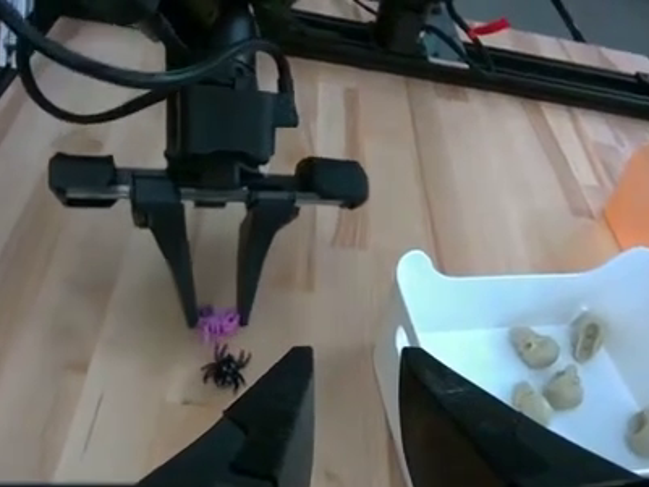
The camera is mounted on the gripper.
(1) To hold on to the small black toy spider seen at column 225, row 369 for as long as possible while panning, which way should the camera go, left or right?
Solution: left
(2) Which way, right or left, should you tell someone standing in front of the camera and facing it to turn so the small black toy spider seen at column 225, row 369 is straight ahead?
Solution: right
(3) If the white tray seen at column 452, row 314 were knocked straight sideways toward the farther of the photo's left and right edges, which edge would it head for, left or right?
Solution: left
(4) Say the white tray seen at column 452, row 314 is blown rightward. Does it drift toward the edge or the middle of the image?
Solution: the edge
